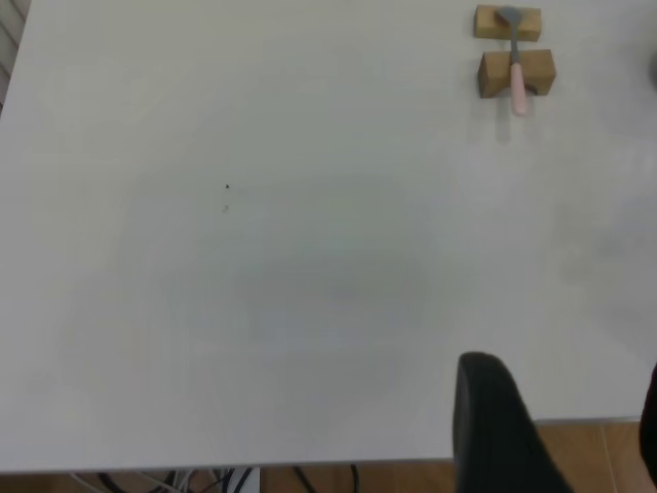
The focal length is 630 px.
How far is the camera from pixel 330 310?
0.492m

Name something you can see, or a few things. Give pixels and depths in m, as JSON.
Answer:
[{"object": "spoon", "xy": [515, 72], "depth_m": 0.546}]

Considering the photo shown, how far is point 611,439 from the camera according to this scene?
124.4 cm

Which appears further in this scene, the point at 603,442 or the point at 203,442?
the point at 603,442

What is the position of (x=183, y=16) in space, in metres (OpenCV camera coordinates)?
(-0.152, -0.237, 0.633)

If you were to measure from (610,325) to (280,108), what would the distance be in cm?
33.5

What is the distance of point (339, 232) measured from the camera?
1.714 ft

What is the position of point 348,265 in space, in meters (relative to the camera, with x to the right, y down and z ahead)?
(0.011, 0.009, 0.509)

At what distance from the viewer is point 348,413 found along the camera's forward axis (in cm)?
45.8

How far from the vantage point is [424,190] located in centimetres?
53.8

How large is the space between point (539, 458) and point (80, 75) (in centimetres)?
61.6

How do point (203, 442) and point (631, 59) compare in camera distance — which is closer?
point (203, 442)

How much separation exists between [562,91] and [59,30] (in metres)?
0.489

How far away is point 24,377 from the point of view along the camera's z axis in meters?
0.475

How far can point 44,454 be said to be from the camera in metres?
0.451

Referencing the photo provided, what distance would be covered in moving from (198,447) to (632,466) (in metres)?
1.052

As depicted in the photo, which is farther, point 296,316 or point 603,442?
point 603,442

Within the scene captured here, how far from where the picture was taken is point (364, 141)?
1.845ft
